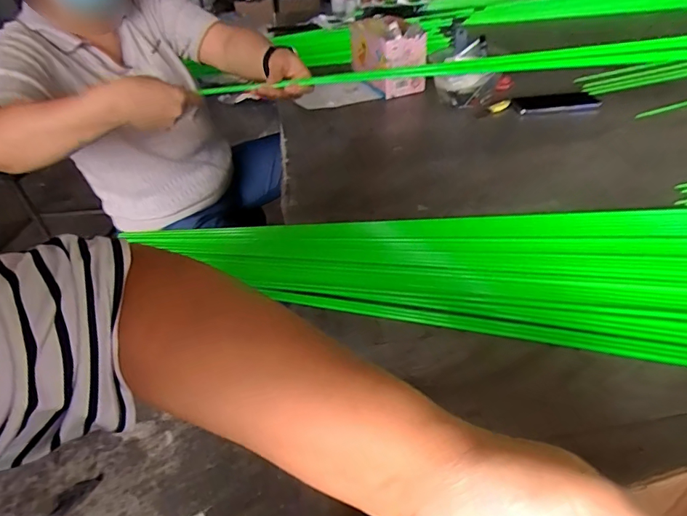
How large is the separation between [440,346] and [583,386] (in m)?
0.134

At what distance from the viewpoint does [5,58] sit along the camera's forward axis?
690 mm

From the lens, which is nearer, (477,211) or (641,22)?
(477,211)

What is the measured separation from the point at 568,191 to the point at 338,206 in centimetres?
34.6

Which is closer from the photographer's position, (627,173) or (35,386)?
(35,386)

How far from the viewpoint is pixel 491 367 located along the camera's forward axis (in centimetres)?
41.8

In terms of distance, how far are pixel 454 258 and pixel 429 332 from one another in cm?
11.7

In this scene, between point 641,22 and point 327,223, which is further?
point 641,22

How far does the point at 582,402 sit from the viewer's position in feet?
1.266

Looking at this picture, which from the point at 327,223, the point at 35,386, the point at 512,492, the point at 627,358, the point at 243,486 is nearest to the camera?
the point at 512,492

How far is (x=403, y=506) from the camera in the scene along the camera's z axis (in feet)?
0.599

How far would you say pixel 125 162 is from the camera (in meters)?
0.891

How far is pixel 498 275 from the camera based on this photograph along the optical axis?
508mm

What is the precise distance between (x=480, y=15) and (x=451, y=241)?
129.1 cm

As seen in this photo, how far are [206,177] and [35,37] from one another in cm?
39.4

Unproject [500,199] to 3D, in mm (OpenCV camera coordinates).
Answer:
(237, -89, 646)

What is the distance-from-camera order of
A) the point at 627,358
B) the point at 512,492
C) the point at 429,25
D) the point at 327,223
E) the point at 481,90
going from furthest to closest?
the point at 429,25
the point at 481,90
the point at 327,223
the point at 627,358
the point at 512,492

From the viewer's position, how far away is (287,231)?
600 mm

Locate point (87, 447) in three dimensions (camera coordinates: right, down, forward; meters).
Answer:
(-0.719, 0.533, 1.201)

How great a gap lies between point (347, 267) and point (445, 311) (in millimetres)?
133

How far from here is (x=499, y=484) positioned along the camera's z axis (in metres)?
0.159

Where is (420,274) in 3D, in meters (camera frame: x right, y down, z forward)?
(0.093, 0.019, 0.518)

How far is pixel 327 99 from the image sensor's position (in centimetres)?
102.1
